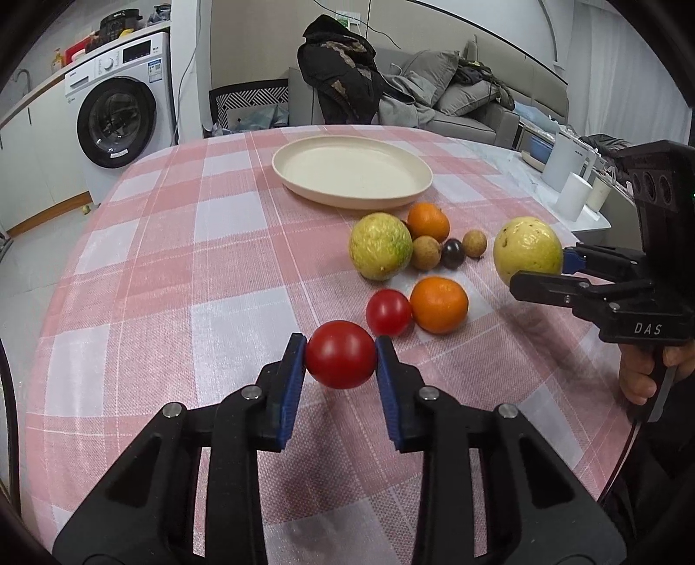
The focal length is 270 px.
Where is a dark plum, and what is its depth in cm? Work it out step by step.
Location: (453, 254)
Endpoints: (451, 270), (455, 238)
Apparent size = sqrt((455 - 451)**2 + (270 - 238)**2) = 32 px
True size ~ 2.7 cm
Distance from the camera = focal length * true size / apparent size = 270 * 2.7 / 32 = 22.8 cm
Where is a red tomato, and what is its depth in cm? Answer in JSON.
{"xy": [341, 360], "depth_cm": 10.3}
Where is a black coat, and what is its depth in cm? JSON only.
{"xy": [339, 74], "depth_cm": 85.9}
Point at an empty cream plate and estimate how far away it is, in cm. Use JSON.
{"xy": [352, 174], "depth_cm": 32.6}
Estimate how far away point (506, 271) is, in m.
0.149
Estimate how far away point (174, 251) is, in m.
0.207
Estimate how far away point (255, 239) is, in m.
0.226
